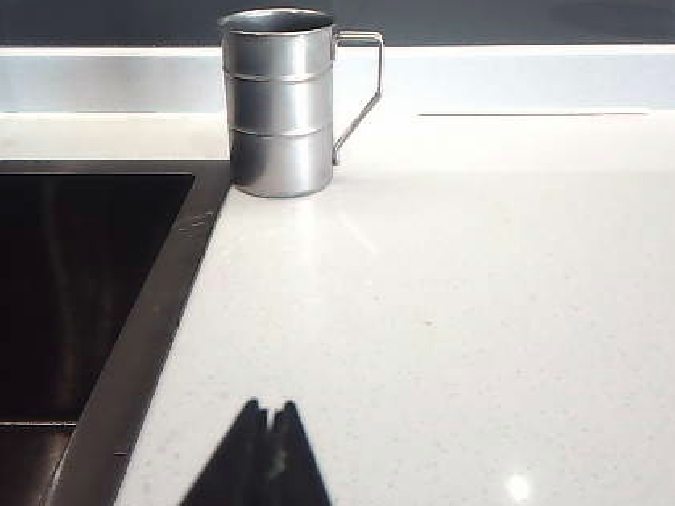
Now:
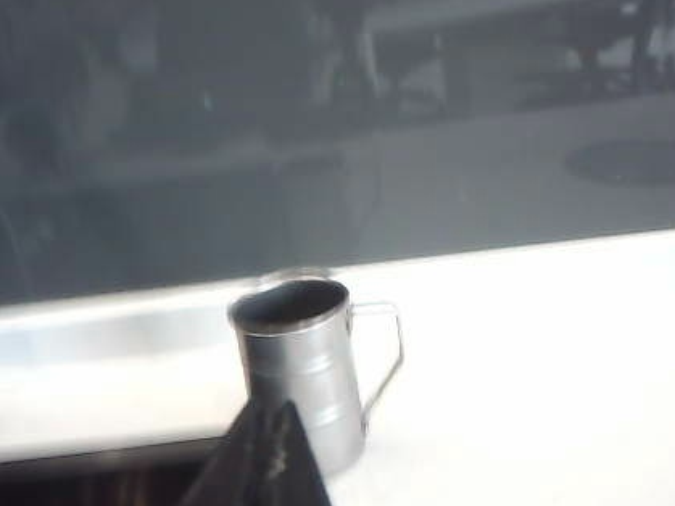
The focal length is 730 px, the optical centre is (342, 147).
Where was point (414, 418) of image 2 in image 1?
[381, 166]
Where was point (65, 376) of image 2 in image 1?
[42, 117]
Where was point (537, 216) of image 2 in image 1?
[522, 17]
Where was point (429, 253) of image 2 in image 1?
[412, 43]
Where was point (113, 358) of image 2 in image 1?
[91, 106]
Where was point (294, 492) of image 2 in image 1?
on the gripper
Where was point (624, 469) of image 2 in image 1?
[573, 209]
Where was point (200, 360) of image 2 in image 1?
[177, 117]
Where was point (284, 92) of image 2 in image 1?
out of view
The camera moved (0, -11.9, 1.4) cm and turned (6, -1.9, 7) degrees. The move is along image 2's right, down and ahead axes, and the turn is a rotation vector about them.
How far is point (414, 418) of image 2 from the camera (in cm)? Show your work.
Match in image 1: (381, 166)
Lens distortion: small
Without the rotation = (381, 166) rotated by (-6, 1.9, -7) degrees = (412, 236)
Parallax in y = 236 - 418 = -182 px
Pixels from centre = 236 - 147 = 89 px
Depth = (focal length * move down - pixels from centre * move ahead) / parallax = (730 * (-11.9) - 89 * 1.4) / (-182) = (-8687 - 124.6) / (-182) = -8811.6 / (-182) = 48.4 cm
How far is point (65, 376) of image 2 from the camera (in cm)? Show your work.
Match in image 1: (42, 117)
Lens distortion: small
Without the rotation = (42, 117) rotated by (-6, 1.9, -7) degrees = (72, 228)
Parallax in y = 228 - 376 = -148 px
Pixels from centre = 228 - 147 = 81 px
Depth = (focal length * move down - pixels from centre * move ahead) / parallax = (730 * (-11.9) - 81 * 1.4) / (-148) = (-8687 - 113.4) / (-148) = -8800.4 / (-148) = 59.5 cm
